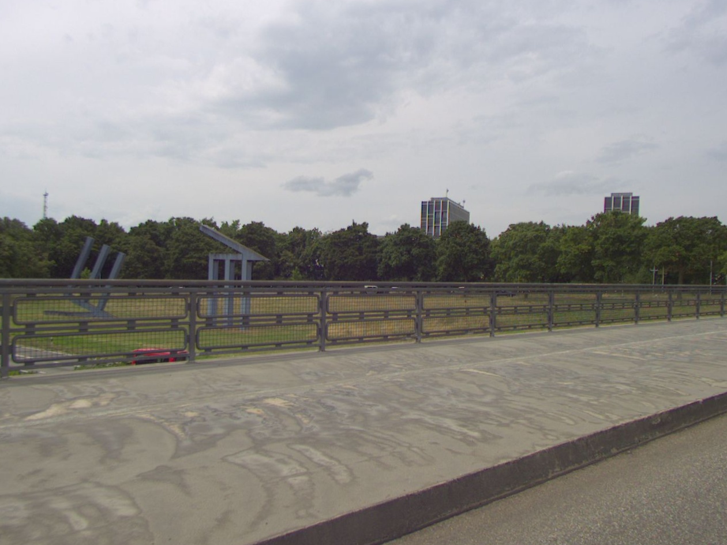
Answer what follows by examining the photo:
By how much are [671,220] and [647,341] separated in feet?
254

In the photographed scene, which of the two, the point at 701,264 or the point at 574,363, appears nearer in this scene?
the point at 574,363

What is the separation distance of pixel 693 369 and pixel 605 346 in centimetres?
220

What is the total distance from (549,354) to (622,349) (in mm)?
1901

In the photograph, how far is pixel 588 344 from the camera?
10931 millimetres

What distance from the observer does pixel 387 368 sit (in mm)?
7435

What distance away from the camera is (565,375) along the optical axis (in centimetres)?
765

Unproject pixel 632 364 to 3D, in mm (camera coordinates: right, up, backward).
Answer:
(3983, -1319, -8795)

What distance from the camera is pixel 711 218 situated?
77.0m

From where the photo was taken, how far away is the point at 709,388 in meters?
7.18

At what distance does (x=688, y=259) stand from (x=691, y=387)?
82.8 m

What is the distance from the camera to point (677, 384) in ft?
24.3

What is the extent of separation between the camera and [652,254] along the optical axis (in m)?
79.8

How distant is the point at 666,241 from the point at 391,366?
82.3 meters

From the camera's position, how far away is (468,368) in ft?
25.6

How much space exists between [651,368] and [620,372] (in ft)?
2.17

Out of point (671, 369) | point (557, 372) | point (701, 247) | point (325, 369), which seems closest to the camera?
point (325, 369)

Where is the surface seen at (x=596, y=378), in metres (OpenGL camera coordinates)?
(2.95, -1.30, -7.47)

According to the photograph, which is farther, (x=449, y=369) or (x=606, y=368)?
(x=606, y=368)

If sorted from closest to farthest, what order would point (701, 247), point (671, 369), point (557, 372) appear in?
point (557, 372)
point (671, 369)
point (701, 247)

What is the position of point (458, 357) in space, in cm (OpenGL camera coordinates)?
(144, -122, -868)

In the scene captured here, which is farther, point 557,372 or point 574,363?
point 574,363

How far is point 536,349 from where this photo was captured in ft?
32.3
